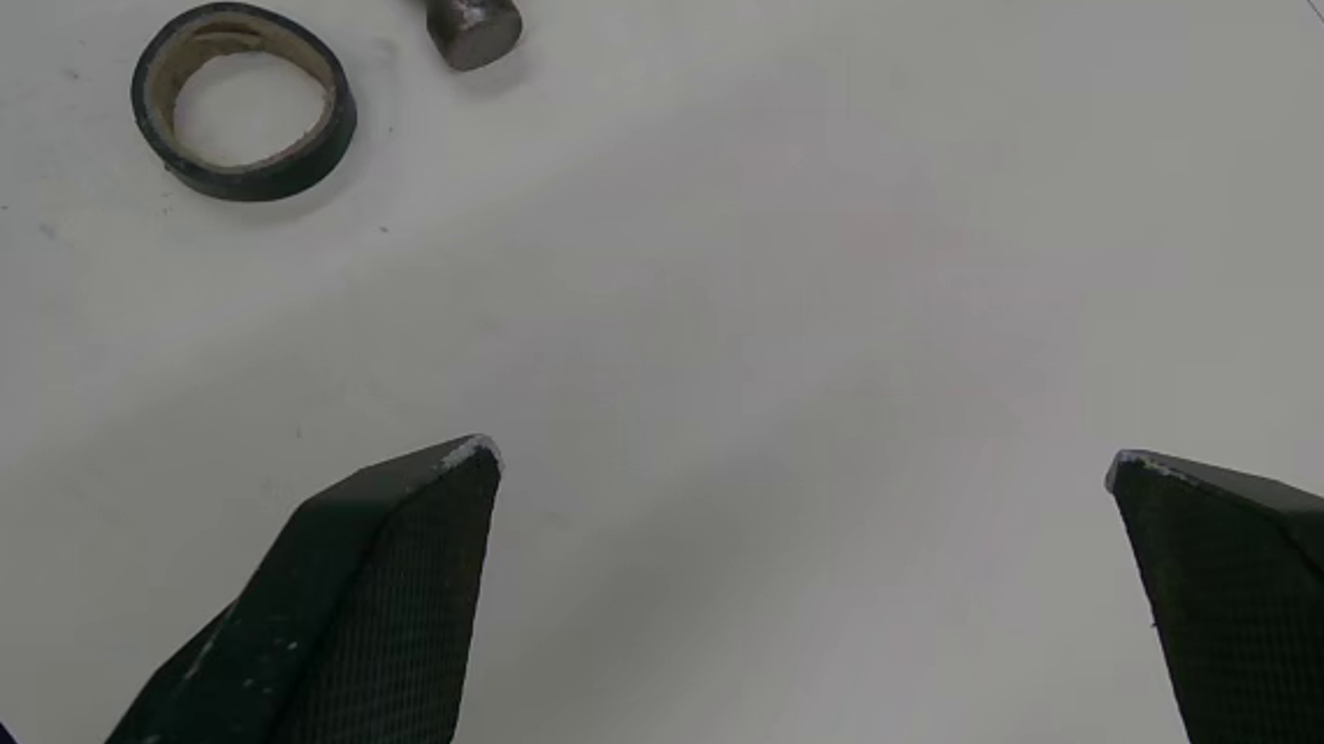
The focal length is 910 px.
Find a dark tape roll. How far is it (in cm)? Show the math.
Location: (209, 31)
Edges: (173, 173), (311, 35)
Size in the image = √((311 − 173)² + (173 − 35)²) = 195 px
Real size ≈ 4.3 cm
Distance = focal length × real size / size in the image = 910 × 4.3 / 195 = 20.1 cm
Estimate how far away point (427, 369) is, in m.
0.207
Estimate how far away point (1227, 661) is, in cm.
8.1
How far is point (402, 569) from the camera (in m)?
0.074
